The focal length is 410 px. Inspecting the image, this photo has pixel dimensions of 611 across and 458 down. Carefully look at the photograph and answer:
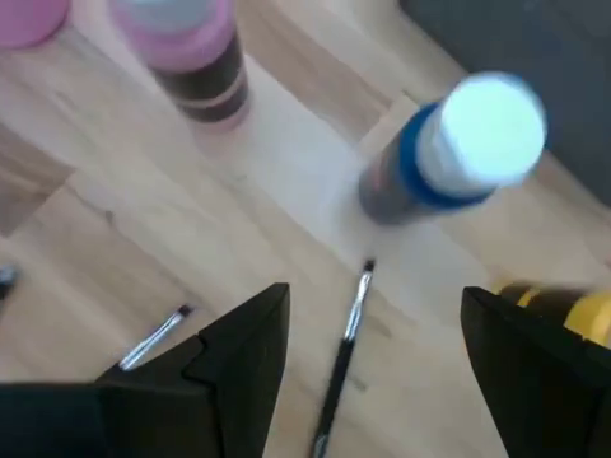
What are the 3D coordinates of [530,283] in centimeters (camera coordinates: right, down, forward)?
(10.9, 2.6, 19.3)

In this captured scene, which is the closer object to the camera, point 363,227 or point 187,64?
point 187,64

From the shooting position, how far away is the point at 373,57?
198 mm

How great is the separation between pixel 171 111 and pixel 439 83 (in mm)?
128

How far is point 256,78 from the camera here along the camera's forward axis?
0.196 metres

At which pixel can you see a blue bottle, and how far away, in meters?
[448,152], 0.098 meters

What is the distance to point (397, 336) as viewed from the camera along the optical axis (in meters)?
0.191

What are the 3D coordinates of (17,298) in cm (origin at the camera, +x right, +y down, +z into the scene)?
(-12.2, 3.0, 18.6)

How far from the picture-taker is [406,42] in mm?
200

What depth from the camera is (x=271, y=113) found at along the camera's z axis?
19.5 cm

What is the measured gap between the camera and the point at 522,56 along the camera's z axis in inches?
7.92

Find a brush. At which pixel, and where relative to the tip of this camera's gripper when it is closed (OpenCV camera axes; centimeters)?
[345, 337], offset (-0.1, 3.1, 8.2)

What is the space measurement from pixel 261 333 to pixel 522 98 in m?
0.081

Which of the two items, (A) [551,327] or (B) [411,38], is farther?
(B) [411,38]

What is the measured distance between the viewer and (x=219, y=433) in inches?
2.48

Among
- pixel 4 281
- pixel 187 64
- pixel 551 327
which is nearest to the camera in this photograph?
pixel 551 327

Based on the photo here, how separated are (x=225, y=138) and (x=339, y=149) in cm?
5.2

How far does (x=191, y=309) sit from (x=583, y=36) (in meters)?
0.237

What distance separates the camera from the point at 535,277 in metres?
0.196
